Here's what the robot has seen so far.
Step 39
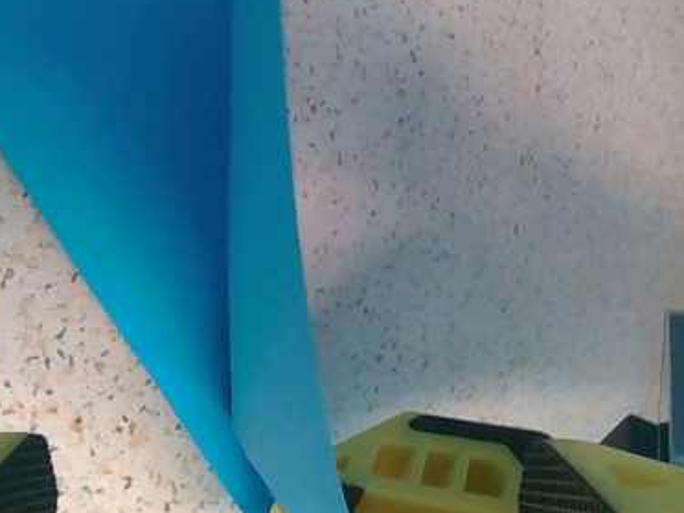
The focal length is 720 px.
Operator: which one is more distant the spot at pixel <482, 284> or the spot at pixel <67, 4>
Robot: The spot at pixel <482, 284>.
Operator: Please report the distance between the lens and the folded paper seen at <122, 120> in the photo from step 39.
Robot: ~17.0 centimetres.
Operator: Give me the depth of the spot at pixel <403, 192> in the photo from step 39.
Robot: ~27.4 centimetres.
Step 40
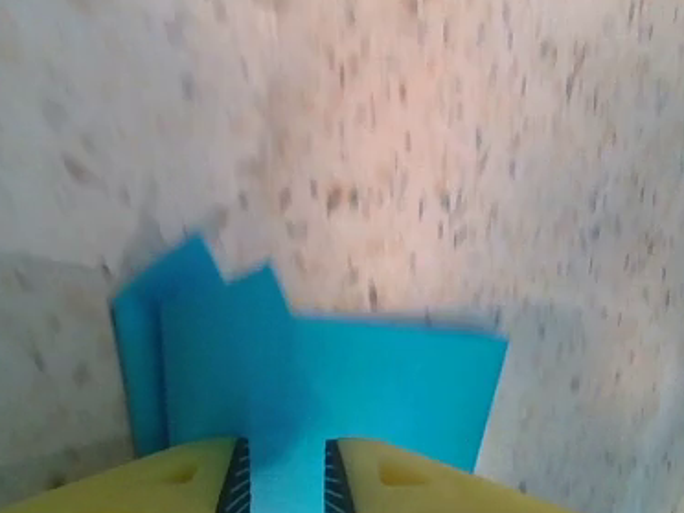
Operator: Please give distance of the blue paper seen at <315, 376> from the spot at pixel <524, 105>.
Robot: ~6.4 centimetres.
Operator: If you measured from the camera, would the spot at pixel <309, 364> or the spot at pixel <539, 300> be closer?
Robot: The spot at pixel <309, 364>.
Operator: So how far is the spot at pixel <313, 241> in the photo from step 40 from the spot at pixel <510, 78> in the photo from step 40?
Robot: ~5.1 centimetres.
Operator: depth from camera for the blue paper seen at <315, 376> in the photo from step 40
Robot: ~10.9 centimetres.
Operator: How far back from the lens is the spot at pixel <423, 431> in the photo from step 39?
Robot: ~19.5 centimetres.
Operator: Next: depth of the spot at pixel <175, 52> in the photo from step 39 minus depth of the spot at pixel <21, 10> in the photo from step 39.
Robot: ~2.9 centimetres.
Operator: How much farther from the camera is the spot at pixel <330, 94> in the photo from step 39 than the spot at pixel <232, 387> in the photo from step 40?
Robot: 14.2 centimetres.
